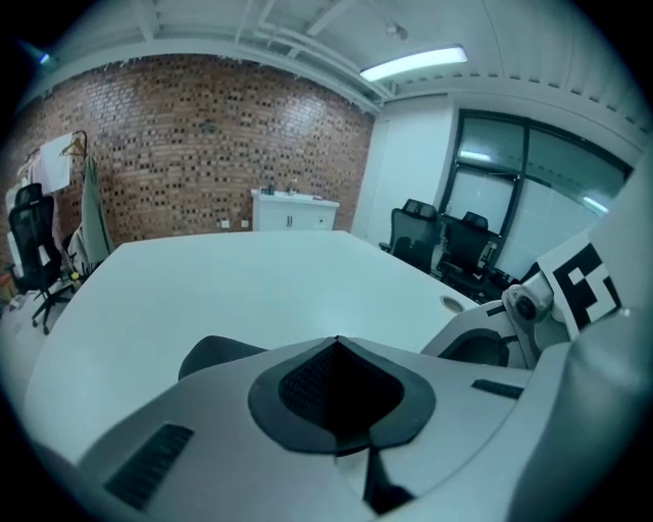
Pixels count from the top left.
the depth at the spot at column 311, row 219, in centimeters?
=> Estimated at 182.0 centimeters.
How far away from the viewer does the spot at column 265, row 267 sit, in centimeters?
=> Its depth is about 29.5 centimeters.
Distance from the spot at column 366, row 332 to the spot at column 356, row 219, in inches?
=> I'd say 107.6 inches.
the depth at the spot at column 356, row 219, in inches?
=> Close to 108.7 inches.
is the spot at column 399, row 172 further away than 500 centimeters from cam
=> no
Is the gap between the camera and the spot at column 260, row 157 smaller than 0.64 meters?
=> no
